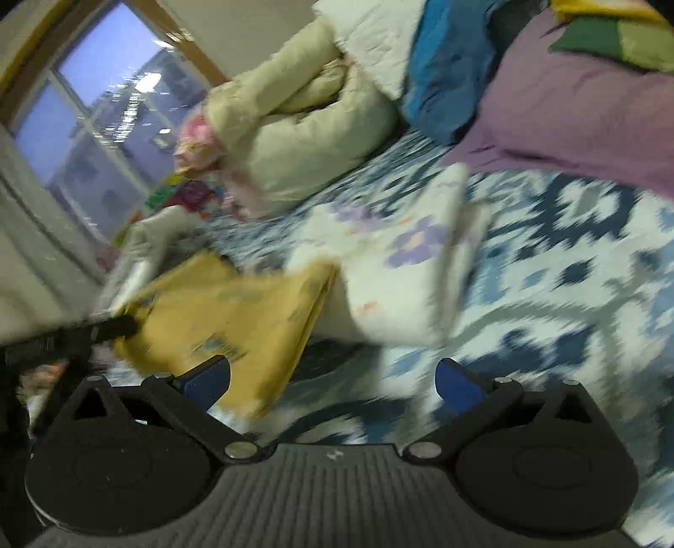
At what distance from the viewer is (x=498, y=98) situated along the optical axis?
0.302 m

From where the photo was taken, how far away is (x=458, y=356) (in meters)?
0.199

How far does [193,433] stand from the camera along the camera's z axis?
6.1 cm

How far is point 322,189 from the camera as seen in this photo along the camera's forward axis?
740mm

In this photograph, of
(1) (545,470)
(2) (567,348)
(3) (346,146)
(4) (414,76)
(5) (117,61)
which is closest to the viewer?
(1) (545,470)

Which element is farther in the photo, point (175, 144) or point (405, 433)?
point (175, 144)

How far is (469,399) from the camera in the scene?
9.7cm

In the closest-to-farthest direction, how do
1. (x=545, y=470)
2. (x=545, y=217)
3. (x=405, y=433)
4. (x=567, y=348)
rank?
(x=545, y=470), (x=567, y=348), (x=405, y=433), (x=545, y=217)

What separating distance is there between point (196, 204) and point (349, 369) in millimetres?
1548

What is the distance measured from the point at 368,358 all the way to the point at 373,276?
69 mm

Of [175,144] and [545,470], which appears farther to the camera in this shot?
[175,144]

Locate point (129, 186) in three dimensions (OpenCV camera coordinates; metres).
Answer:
(-1.141, -0.555, 1.425)

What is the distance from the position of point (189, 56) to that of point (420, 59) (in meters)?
1.435

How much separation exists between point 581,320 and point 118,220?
1.943 metres

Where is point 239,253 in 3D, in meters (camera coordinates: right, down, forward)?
(-0.256, -0.088, 0.825)

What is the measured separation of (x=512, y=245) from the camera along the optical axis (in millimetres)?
234

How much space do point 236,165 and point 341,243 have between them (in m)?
0.494

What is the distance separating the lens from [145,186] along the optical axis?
4.772 feet

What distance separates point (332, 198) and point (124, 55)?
1.719 m

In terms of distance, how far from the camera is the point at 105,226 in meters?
1.442

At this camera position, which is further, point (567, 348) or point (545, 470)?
point (567, 348)

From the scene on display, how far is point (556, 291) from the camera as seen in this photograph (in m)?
0.176

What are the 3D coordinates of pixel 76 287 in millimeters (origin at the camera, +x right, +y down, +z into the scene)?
(-1569, 9, 1452)
